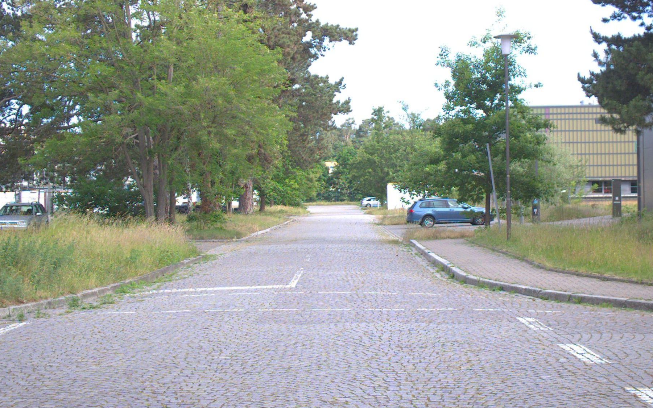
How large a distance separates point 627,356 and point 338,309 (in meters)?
5.57

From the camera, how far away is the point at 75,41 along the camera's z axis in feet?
147

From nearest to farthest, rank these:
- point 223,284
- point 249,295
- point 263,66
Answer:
point 249,295, point 223,284, point 263,66

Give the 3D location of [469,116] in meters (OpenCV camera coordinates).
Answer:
(4.91, -2.99, 42.61)

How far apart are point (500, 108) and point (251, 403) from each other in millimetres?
35225

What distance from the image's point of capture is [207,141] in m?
47.0

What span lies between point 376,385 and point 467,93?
35.1 m

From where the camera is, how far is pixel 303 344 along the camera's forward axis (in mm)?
12322

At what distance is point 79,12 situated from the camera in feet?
147

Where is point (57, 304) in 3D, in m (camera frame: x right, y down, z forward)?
(-3.75, 1.39, 17.29)

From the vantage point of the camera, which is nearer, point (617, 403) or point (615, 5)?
point (617, 403)

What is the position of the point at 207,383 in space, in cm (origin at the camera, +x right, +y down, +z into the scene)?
(-94, 141, 978)

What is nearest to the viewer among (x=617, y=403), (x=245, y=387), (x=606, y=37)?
(x=617, y=403)

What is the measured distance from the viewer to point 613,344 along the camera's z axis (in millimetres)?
12268

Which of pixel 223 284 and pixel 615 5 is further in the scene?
pixel 615 5

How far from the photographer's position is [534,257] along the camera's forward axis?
2625 cm

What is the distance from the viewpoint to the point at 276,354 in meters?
11.7

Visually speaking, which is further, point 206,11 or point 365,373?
point 206,11

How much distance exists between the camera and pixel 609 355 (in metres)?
11.5

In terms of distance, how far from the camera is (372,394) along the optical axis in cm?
926

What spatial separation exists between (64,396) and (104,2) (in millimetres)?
40775

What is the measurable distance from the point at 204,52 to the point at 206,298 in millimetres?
30025

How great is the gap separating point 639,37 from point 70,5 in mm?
27690
